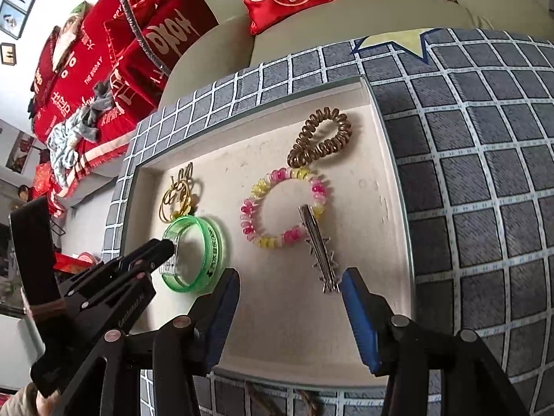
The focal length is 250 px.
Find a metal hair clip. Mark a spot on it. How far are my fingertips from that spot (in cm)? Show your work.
Where the fingertips would meet: at (291, 280), depth ≈ 12.9 cm
Metal hair clip: at (320, 243), depth ≈ 16.6 cm
Forward = object depth − fingertip depth = 16.6 − 12.9 = 3.7 cm
Right of the fingertips ≈ 2.0 cm
Down from the fingertips ≈ -1.5 cm
Straight-line distance = √(forward² + right² + down²) = √(3.7² + 2.0² + (-1.5)²) = 4.5 cm
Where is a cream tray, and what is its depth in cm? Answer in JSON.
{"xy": [309, 333], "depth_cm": 15.8}
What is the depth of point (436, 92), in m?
0.17
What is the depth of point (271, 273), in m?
0.18
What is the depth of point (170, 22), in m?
0.68
